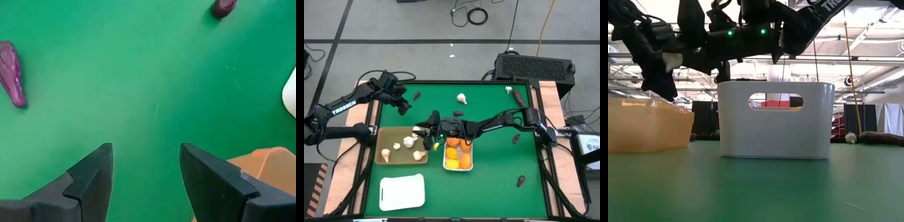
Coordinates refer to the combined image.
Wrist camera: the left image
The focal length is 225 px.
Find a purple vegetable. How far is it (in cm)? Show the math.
Location: (10, 73)
Edge pixels: (2, 41), (13, 104)
Size in the image = √((13 - 2)² + (104 - 41)²) = 64 px
Actual size ≈ 5.6 cm
Distance = focal length × actual size / size in the image = 225 × 5.6 / 64 = 19.7 cm
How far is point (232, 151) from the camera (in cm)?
25.6
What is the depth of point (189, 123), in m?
0.248
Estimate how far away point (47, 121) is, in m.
0.210
